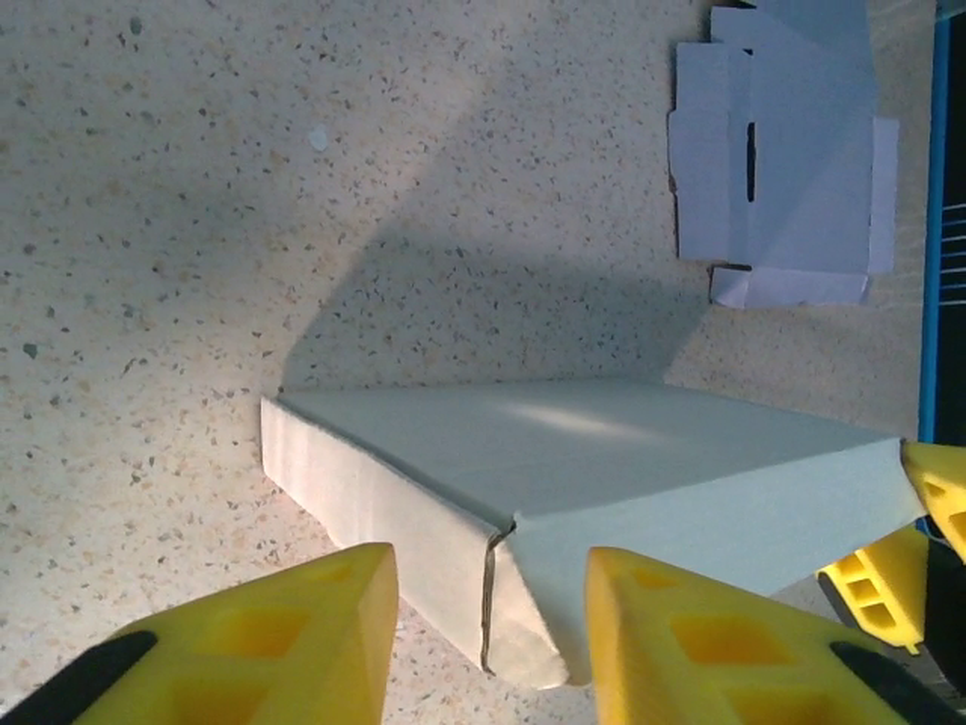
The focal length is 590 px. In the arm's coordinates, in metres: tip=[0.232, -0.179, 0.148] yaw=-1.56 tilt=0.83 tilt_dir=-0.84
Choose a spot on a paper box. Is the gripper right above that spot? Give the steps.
Paper box: pixel (491, 484)
Going straight down, the gripper lands at: (240, 471)
Error right in the image ≈ 0.021 m
Error up in the image ≈ 0.009 m (measured parallel to the ground, though from here the point appears below the landing spot)
Image right, in the arm's axes = (cos(yaw), sin(yaw)) = (cos(-1.56), sin(-1.56)) = (0.011, -1.000)
Image up, in the arm's axes = (-sin(yaw), cos(yaw)) = (1.000, 0.011)
Move = error right · image right + error up · image up = 0.021 · (0.011, -1.000) + 0.009 · (1.000, 0.011) = (0.009, -0.021) m
Target = tip + move = (0.232, -0.179) + (0.009, -0.021) = (0.241, -0.200) m
Distance to move = √(0.009² + (-0.021)²) = 0.023 m
Lined up (within 0.02 m)? 0.023 ≥ 0.02, so no
